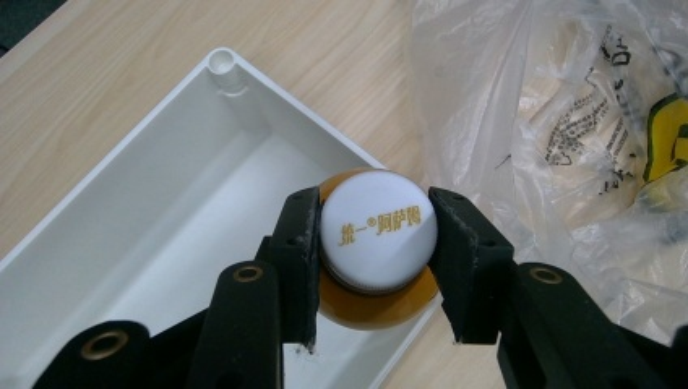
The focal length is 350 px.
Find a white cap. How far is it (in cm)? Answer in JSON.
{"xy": [378, 222], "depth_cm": 9.2}
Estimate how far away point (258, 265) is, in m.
0.072
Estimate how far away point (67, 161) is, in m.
0.296
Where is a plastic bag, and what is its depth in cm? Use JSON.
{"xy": [550, 78], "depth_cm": 28.8}
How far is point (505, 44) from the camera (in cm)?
22.0
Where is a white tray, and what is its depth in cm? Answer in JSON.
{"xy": [166, 216], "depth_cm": 27.4}
